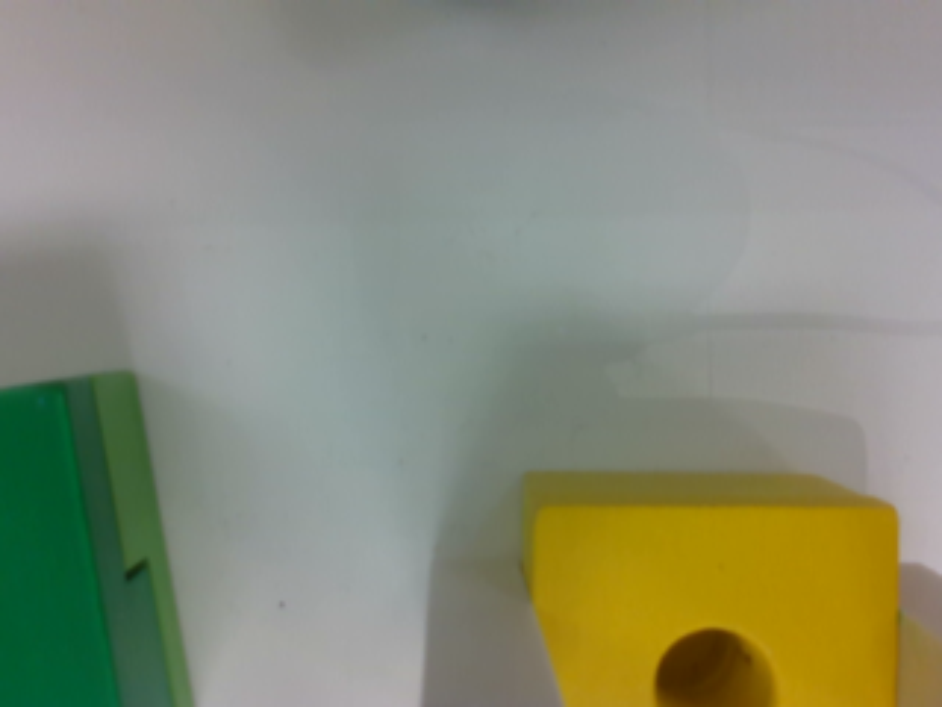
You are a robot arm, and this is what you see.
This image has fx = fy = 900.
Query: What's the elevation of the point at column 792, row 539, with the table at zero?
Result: About 0.036 m.
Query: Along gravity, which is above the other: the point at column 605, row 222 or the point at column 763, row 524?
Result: The point at column 763, row 524.
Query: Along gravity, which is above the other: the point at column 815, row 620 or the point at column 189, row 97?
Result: The point at column 815, row 620.
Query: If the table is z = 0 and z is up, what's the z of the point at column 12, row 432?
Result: About 0.028 m.
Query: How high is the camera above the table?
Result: About 0.152 m.
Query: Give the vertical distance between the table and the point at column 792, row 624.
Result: About 0.036 m.
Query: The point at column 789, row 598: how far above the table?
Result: About 0.036 m.
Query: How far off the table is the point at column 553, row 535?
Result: About 0.035 m.
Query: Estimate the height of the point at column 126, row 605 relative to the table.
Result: About 0.020 m.
